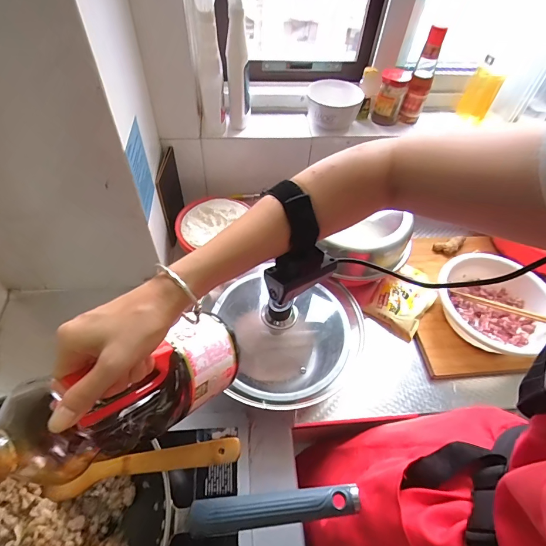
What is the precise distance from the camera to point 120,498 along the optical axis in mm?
459

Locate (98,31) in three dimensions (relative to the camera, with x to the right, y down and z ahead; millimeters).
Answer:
(-273, -378, 550)

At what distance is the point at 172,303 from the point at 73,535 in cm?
39.2

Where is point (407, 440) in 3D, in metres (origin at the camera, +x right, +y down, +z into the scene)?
(0.189, 0.235, 0.492)

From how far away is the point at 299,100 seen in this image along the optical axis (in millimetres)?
813

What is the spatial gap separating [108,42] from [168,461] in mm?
629

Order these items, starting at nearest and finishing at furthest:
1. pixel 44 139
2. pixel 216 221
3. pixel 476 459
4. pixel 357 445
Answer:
pixel 476 459 < pixel 44 139 < pixel 357 445 < pixel 216 221

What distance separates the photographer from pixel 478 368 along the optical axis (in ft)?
2.242

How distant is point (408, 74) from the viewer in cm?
73.9

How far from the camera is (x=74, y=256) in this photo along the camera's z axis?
0.681 meters

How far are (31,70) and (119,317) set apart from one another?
1.287ft

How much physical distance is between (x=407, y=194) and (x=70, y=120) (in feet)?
1.496

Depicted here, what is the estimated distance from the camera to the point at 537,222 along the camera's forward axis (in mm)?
247

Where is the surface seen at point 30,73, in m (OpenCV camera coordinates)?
(-0.304, -0.249, 0.440)

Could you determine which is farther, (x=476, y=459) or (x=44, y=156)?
(x=44, y=156)

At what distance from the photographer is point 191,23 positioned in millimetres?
614

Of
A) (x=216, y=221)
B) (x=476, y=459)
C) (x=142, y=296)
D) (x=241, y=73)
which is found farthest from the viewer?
(x=216, y=221)

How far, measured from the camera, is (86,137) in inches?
19.70

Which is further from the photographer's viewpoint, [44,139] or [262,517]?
[44,139]

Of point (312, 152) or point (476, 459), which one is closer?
point (476, 459)

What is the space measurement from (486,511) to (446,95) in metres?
0.836

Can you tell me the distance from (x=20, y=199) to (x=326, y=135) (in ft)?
2.009

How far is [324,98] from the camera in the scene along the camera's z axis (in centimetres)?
84.0
